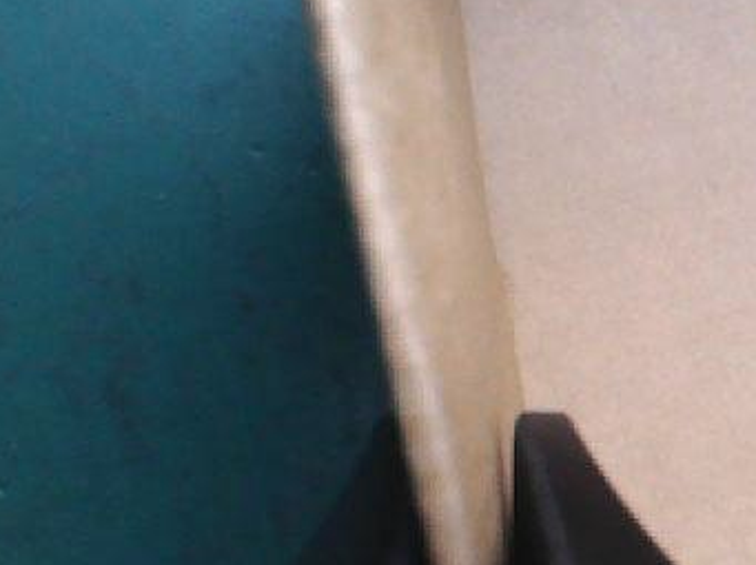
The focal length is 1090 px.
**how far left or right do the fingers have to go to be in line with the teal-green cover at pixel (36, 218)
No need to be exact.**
7 cm left

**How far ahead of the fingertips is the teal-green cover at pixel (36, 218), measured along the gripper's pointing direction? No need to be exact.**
7 cm

